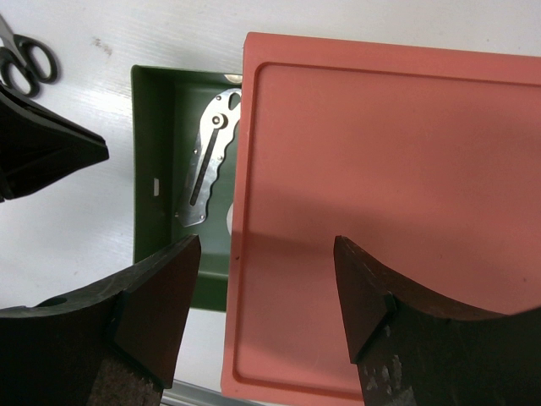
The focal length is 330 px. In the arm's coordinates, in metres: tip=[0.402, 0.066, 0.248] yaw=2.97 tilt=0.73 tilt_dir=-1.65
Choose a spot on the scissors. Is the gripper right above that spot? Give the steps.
Scissors: pixel (15, 52)
Going straight down, the gripper lands at: (269, 234)
Offset right in the image ≈ -0.309 m
Offset up in the image ≈ 0.148 m
Image right, in the arm's axes = (cos(yaw), sin(yaw)) = (cos(2.97), sin(2.97)) = (-0.985, 0.171)
Image up, in the arm's axes = (-sin(yaw), cos(yaw)) = (-0.171, -0.985)
Move = offset right × image right + offset up × image up = -0.309 × (-0.985, 0.171) + 0.148 × (-0.171, -0.985) = (0.279, -0.199) m
Target = tip + move = (0.402, 0.066) + (0.279, -0.199) = (0.681, -0.133) m
Length of the move = √(0.279² + (-0.199)²) = 0.343 m
Lined up (within 0.02 m)? 0.343 ≥ 0.02, so no
